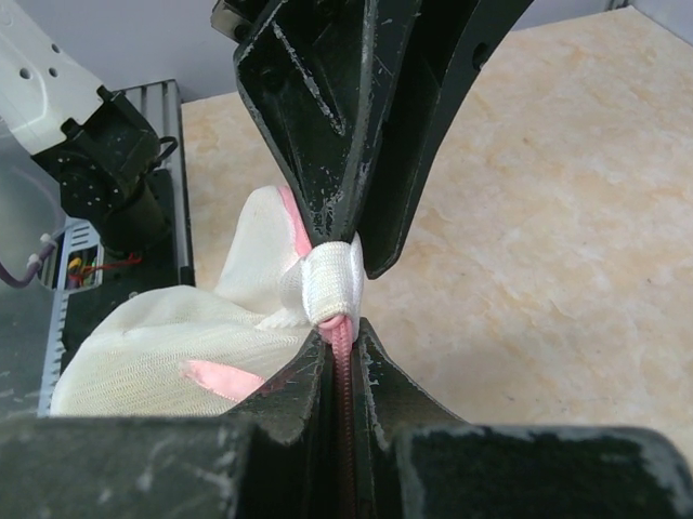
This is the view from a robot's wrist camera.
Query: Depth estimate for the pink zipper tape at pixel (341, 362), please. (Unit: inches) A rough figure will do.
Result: The depth is 4 in.
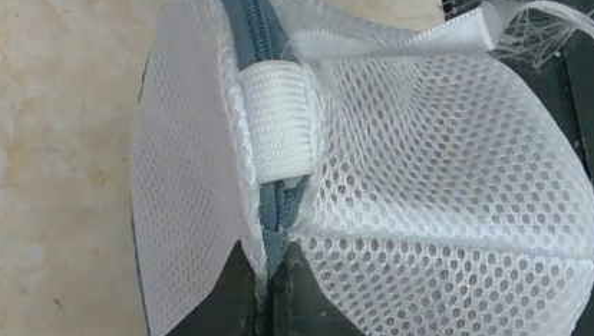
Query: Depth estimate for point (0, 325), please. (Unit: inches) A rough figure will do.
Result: The depth is 12 in.
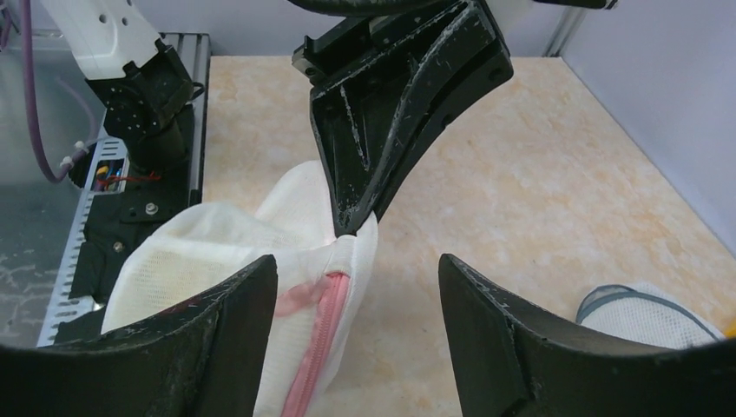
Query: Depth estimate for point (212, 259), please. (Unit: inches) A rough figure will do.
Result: The depth is 8 in.
